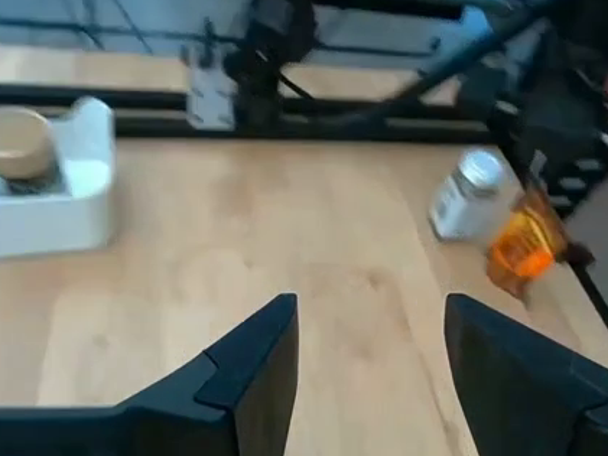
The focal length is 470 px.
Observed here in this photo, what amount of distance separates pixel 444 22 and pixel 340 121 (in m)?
0.418

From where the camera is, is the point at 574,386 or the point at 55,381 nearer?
the point at 574,386

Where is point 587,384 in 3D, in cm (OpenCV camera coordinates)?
(3.9, 2.2, 6.2)

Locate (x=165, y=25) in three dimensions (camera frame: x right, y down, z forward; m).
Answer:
(-0.651, -0.956, 2.258)

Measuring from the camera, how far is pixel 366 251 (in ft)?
1.700

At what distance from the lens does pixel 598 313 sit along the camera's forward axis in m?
0.509

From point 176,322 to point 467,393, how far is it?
1.226ft

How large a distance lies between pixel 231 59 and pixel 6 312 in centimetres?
33.5

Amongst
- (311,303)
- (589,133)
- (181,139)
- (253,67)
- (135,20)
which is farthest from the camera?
(135,20)

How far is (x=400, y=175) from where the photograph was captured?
1.996 feet

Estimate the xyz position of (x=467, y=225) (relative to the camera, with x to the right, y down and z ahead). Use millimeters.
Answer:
(186, -2, 525)

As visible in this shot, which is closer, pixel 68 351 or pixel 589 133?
pixel 589 133

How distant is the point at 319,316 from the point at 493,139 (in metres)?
0.410

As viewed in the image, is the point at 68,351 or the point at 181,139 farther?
the point at 181,139

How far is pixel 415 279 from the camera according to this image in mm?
503

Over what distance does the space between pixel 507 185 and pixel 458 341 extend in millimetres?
596

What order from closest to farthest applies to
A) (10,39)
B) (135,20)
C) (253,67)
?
(253,67) → (10,39) → (135,20)

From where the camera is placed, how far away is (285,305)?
0.100m

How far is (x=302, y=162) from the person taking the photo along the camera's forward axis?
1.954 feet

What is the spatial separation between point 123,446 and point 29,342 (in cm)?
43.0

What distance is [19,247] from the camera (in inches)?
17.28

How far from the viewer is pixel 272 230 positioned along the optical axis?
1.695 feet

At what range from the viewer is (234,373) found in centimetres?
6.9
